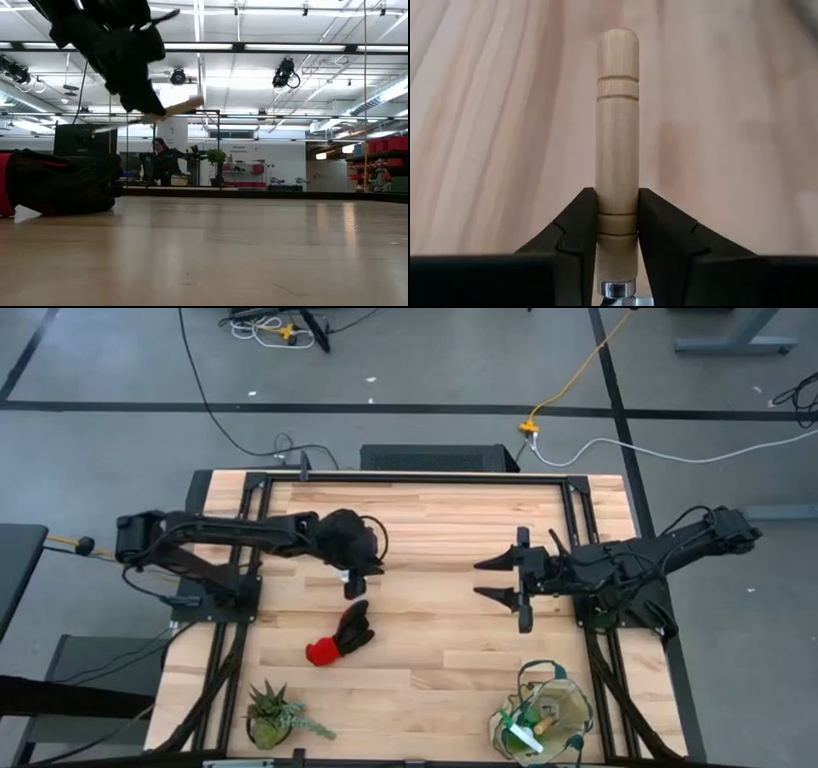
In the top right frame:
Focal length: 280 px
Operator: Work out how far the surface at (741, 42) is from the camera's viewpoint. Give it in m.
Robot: 0.367 meters
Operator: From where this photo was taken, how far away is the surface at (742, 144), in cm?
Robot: 29.8 centimeters
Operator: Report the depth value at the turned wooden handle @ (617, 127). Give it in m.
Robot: 0.098 meters
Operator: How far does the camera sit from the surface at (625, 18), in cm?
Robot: 34.9 centimeters
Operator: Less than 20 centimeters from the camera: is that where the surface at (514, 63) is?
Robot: no
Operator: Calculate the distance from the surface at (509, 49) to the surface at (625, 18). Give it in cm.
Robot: 15.0 centimeters
